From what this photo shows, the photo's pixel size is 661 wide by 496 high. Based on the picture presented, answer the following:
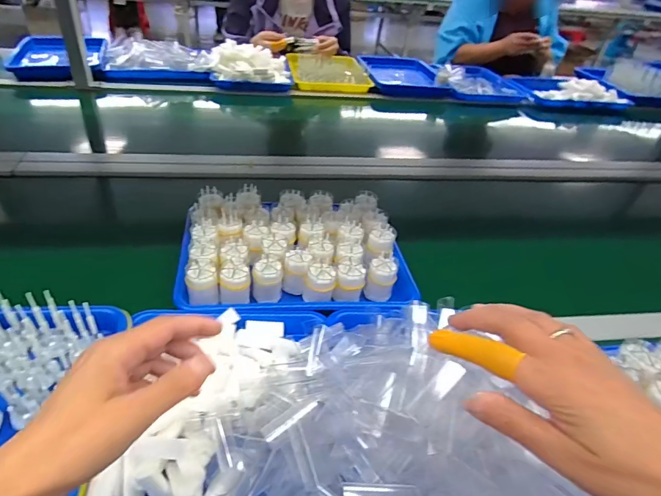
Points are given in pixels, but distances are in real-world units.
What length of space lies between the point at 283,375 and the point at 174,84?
1.171m

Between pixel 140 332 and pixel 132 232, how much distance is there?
4.519 feet

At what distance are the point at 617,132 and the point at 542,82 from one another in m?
0.395

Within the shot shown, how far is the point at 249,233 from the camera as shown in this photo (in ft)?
1.950

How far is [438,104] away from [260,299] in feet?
3.806

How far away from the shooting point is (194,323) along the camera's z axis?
0.284 meters

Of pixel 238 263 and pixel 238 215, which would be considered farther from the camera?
pixel 238 215

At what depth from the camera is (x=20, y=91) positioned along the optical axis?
120.7cm

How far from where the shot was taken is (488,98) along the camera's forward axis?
1436 mm

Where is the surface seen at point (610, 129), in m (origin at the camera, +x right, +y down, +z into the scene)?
(1.171, -0.501, 1.879)

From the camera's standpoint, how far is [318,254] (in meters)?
0.569

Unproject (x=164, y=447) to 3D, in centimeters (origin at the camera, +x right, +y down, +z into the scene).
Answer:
(-14.5, 17.3, 34.9)

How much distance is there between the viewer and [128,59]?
1.225m

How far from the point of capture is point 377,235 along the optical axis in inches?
25.07

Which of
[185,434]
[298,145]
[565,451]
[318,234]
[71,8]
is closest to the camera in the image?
[565,451]

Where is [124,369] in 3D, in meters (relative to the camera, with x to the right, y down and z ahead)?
(-0.127, 0.075, 0.244)

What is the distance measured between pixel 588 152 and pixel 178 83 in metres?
1.801

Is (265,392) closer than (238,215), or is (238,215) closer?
(265,392)

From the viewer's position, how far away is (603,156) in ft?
6.504

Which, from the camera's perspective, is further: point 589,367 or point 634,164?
point 634,164

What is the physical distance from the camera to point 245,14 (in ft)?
5.282

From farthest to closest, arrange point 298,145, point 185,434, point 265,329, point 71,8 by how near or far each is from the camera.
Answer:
point 298,145, point 71,8, point 265,329, point 185,434

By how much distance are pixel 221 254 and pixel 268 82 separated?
0.901 m
